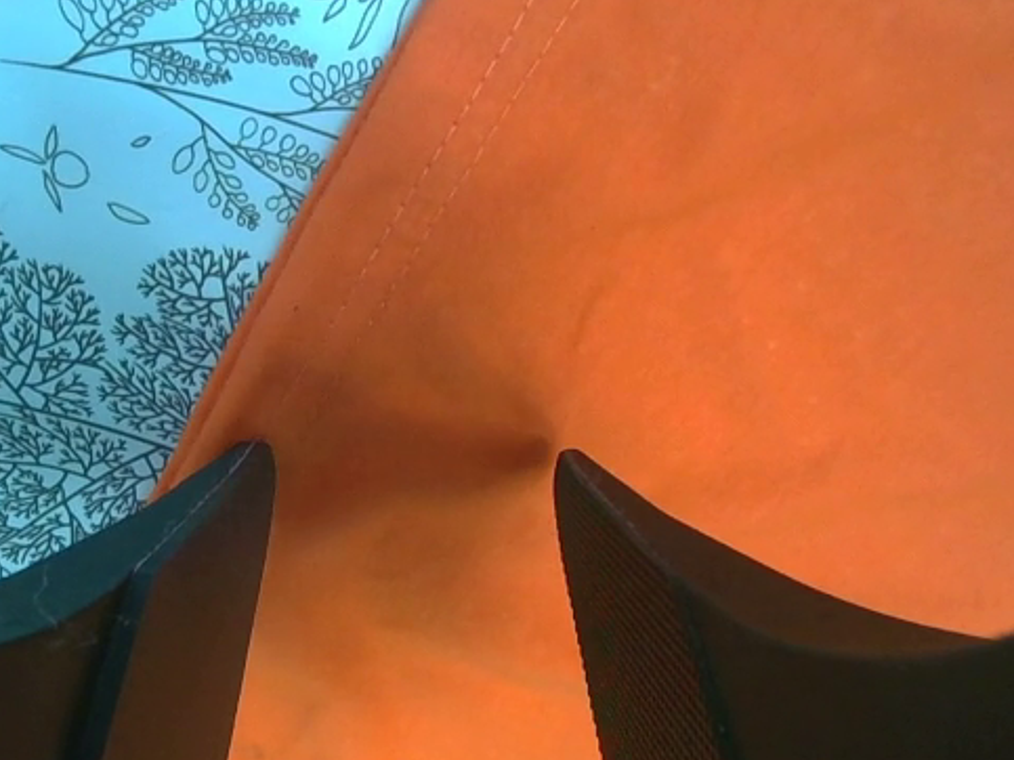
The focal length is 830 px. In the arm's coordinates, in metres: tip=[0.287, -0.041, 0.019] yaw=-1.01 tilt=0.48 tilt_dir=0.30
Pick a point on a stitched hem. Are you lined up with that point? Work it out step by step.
Stitched hem: pixel (389, 210)
Spot straight below the gripper: (403, 452)
Error right in the picture ≈ -0.003 m
Error up in the picture ≈ 0.047 m
Picture right, in the arm's axes = (cos(yaw), sin(yaw)) = (cos(-1.01), sin(-1.01)) = (0.532, -0.847)
Picture up, in the arm's axes = (-sin(yaw), cos(yaw)) = (0.847, 0.532)
Move = error right × picture right + error up × picture up = -0.003 × (0.532, -0.847) + 0.047 × (0.847, 0.532) = (0.038, 0.028) m
Target = tip + move = (0.287, -0.041) + (0.038, 0.028) = (0.325, -0.013) m
Length of the move = √(0.038² + 0.028²) = 0.047 m
Lined up (within 0.02 m)? 0.047 ≥ 0.02, so no
